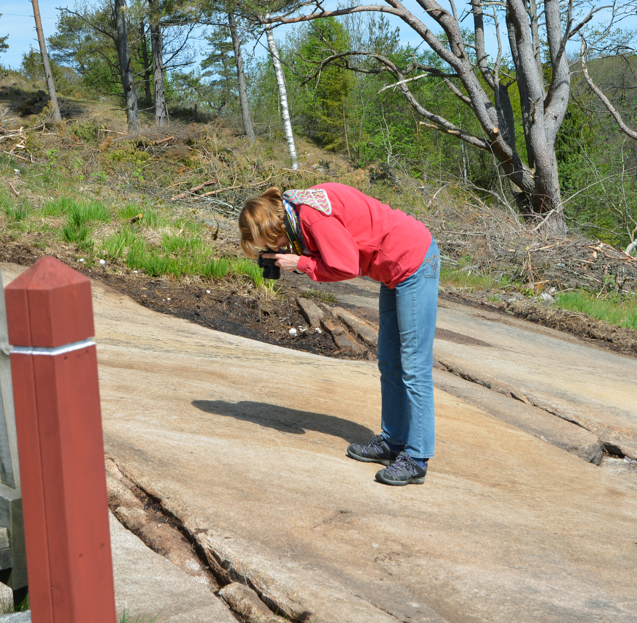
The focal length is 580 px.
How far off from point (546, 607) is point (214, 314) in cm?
502

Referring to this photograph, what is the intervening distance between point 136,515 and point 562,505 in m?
1.96

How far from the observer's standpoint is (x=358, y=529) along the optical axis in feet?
7.20

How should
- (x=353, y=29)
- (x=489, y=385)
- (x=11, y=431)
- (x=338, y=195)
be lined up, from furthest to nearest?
(x=353, y=29)
(x=489, y=385)
(x=338, y=195)
(x=11, y=431)

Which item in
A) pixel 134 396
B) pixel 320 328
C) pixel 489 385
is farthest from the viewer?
pixel 320 328

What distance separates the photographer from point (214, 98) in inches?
1444

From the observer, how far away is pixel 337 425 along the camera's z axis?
138 inches

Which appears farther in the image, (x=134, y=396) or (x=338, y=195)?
(x=134, y=396)

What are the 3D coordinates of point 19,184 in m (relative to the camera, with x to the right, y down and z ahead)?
(-4.66, -1.97, 9.02)

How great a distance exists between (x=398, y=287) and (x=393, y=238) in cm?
23

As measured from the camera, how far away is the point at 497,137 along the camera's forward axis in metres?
13.0

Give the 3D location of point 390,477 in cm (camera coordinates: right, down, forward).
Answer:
(33, 77, 269)

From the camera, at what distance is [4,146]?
12.6m

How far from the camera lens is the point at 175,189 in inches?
479

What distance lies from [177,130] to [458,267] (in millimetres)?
11215

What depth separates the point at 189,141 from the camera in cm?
1697

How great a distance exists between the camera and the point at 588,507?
2.80 meters

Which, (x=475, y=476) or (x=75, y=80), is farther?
(x=75, y=80)

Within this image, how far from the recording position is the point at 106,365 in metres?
3.79

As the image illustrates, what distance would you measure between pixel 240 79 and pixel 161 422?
27.3 m

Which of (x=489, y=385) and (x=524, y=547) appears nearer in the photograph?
(x=524, y=547)

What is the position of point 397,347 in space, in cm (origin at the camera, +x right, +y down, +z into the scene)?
(40, 18, 289)

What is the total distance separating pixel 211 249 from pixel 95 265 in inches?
58.7
